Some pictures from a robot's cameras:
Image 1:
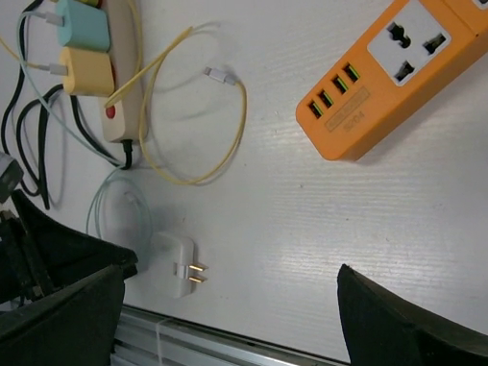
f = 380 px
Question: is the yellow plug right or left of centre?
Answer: Left.

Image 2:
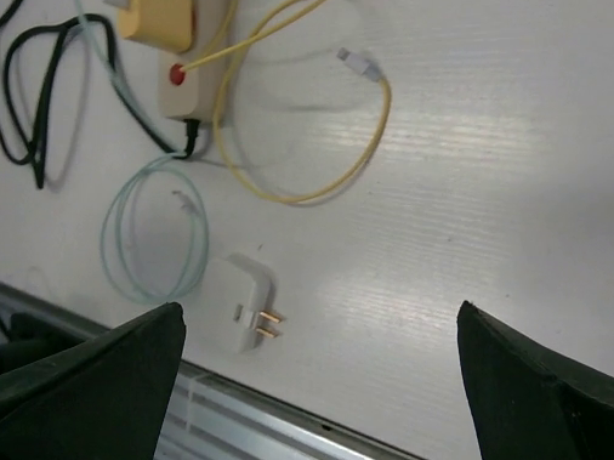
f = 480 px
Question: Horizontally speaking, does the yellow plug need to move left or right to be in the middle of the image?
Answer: Right.

